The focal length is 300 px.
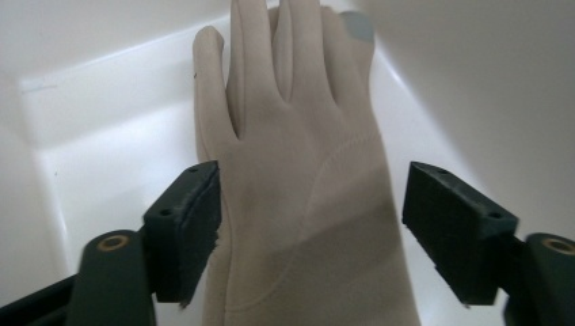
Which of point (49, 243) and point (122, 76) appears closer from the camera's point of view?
point (49, 243)

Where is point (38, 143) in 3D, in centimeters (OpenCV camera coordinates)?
(-13.7, -1.1, 16.1)

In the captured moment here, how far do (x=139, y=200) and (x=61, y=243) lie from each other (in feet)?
0.136

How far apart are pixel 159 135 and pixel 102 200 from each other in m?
0.045

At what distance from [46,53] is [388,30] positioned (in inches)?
8.27

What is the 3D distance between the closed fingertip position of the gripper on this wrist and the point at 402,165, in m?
0.080

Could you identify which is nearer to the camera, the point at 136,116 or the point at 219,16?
the point at 136,116

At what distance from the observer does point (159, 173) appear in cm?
15.9

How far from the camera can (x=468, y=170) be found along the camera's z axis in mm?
171

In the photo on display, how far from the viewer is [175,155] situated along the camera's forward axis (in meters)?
0.162

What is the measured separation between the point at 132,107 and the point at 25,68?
0.067m

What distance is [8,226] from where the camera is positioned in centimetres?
13.8

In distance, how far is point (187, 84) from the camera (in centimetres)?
17.6

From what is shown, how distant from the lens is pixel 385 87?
0.187m

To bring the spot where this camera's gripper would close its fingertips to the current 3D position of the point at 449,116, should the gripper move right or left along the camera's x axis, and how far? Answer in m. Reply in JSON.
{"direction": "right", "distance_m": 0.088}

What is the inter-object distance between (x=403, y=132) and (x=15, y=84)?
0.227 m

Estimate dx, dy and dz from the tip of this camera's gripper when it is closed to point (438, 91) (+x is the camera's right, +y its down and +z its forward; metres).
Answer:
(0.082, -0.051, 0.065)

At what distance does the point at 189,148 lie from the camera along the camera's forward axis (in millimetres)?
164

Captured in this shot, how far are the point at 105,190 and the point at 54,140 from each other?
4.3 cm

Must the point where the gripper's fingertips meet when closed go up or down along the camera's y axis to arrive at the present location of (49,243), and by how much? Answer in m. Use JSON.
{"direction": "down", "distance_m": 0.032}

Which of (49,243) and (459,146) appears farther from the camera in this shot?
(459,146)

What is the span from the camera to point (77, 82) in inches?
6.86

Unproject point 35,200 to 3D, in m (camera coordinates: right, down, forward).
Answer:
(-0.129, 0.019, 0.149)

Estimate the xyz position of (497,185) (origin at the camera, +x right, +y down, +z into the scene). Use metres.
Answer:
(0.122, 0.013, 0.170)

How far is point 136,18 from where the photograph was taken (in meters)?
0.178
